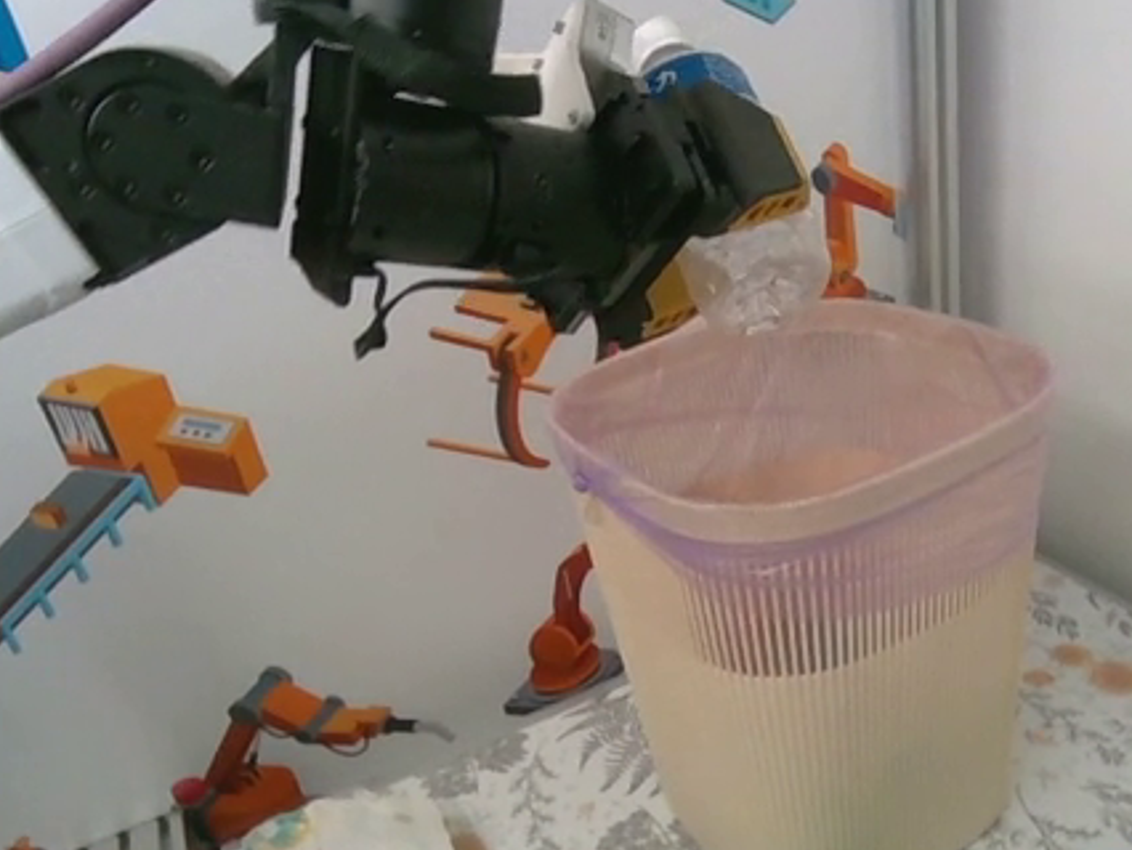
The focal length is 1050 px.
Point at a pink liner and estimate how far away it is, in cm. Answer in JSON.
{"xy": [668, 500], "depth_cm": 48.8}
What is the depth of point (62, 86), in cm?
30.3
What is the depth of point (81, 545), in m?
0.71
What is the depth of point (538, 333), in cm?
80.0
